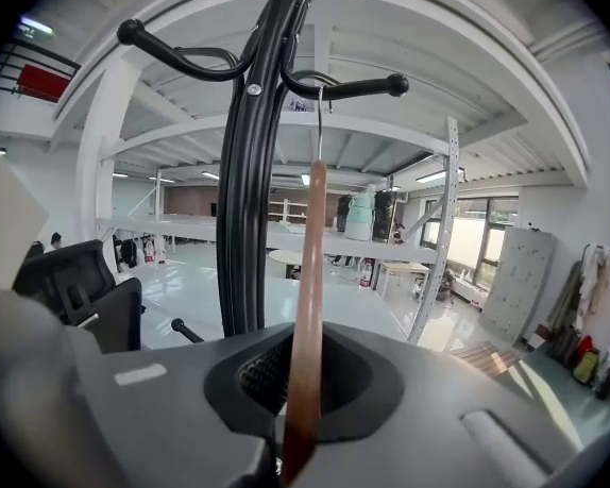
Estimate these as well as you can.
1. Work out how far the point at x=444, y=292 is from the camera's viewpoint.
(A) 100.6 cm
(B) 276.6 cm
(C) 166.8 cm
B
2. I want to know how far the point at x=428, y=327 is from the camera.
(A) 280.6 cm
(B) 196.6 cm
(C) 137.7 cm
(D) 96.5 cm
B
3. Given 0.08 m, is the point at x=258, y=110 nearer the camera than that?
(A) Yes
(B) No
B
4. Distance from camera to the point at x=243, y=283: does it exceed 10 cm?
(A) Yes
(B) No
A
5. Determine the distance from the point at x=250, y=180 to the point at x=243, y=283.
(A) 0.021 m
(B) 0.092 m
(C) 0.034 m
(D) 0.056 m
B
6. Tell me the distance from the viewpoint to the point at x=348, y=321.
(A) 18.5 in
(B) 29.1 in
B
